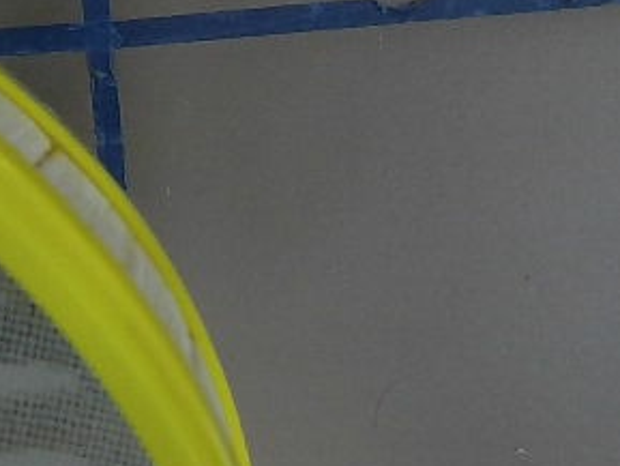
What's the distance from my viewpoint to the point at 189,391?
Approx. 11 centimetres.

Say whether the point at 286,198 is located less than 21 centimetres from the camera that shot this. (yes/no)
No.

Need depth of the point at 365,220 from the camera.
Approx. 40 centimetres.

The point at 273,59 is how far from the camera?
Approx. 38 centimetres.

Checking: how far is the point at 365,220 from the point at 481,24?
Approx. 8 centimetres.

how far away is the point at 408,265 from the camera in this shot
Approx. 40 centimetres.

